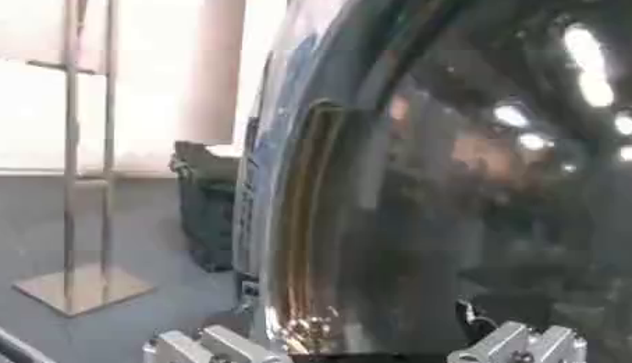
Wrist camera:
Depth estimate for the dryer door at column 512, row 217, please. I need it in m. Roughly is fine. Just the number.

0.24

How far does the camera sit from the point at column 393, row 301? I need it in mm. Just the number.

252

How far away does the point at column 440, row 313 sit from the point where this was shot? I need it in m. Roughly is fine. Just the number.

0.25

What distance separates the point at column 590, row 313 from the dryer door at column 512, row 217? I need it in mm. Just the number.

68

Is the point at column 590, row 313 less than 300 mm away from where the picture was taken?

yes

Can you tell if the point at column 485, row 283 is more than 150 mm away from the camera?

yes

